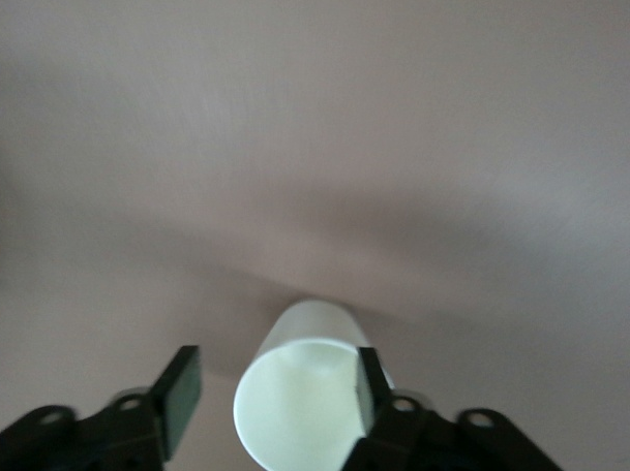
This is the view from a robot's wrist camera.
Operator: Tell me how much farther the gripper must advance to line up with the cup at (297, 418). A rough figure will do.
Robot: 5 cm.
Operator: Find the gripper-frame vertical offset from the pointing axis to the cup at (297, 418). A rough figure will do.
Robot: Down 5 cm.
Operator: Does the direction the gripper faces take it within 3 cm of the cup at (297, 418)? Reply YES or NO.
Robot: NO.
